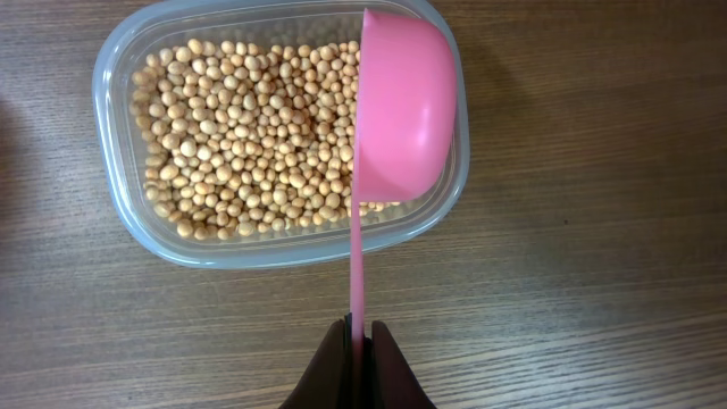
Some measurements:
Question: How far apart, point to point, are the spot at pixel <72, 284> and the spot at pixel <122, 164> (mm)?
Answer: about 124 mm

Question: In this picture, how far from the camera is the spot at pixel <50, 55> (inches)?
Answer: about 8.5 in

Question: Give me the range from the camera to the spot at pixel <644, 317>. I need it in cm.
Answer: about 26.6 cm

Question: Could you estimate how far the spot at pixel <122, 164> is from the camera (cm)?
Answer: about 15.6 cm

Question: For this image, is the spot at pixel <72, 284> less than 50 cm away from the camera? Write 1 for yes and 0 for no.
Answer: 1

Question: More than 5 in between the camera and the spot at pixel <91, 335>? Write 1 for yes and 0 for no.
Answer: 1

